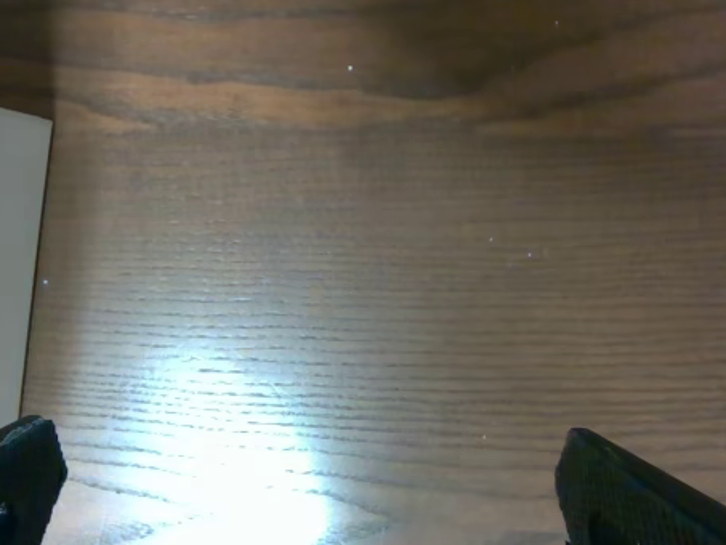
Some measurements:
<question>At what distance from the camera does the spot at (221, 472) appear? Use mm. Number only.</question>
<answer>242</answer>
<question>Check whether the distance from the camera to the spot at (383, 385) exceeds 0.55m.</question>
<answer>nope</answer>
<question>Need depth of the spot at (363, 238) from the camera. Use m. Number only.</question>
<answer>0.230</answer>
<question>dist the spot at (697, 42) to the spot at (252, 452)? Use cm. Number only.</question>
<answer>25.7</answer>
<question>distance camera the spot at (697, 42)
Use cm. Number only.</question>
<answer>22.4</answer>
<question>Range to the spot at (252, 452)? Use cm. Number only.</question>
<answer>24.1</answer>
